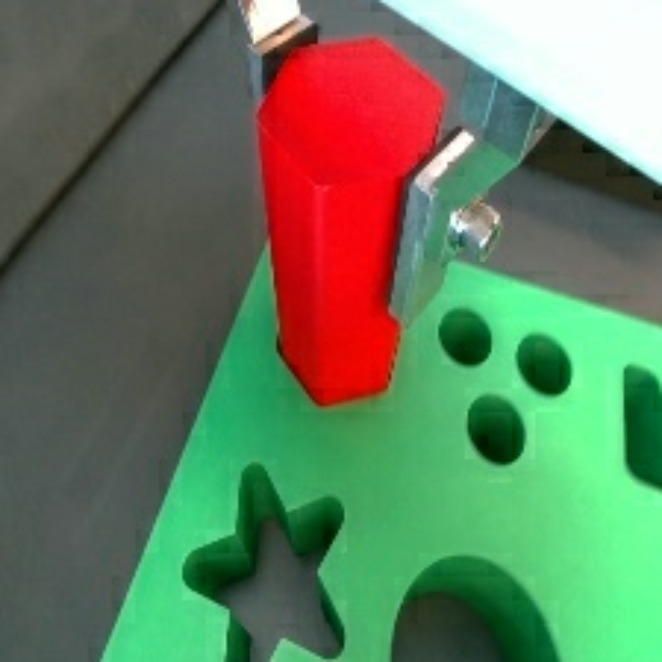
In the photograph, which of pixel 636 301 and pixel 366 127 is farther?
pixel 636 301

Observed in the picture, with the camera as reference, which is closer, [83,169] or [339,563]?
[339,563]

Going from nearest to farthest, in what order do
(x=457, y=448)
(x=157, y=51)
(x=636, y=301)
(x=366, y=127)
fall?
(x=366, y=127) → (x=457, y=448) → (x=636, y=301) → (x=157, y=51)

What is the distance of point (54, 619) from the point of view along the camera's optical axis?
189 mm

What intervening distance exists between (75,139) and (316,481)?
254 mm

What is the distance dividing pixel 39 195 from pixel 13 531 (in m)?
0.159

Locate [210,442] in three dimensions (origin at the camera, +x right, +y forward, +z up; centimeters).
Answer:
(-4.4, 16.9, -3.1)

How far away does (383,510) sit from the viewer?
0.515 feet

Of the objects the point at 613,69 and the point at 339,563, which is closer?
the point at 613,69

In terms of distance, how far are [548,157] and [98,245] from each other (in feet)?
0.928

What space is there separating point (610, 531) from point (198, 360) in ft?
0.615

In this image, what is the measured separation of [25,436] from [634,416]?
0.278 m

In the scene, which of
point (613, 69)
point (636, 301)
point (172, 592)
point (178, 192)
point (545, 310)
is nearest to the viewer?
point (613, 69)

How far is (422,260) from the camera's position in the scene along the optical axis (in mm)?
121

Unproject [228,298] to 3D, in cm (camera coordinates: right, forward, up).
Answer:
(-5.8, 25.8, 1.4)

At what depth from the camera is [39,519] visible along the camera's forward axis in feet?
0.675

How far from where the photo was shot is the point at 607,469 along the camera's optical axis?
0.162 metres

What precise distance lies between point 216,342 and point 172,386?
0.029m

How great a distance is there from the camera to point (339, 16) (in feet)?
1.247

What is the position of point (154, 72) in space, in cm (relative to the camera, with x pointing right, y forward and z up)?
(-13.5, 34.3, 14.9)

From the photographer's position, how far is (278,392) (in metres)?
0.177

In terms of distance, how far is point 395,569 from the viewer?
0.148 m

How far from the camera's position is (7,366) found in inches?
9.41
